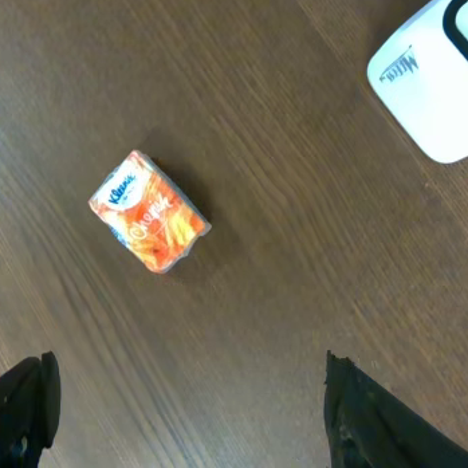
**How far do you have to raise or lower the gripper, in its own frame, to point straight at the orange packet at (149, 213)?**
0.046 m down.

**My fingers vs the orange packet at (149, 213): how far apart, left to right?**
0.022 m to the left.

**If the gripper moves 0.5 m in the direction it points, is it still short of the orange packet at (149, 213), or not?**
No.

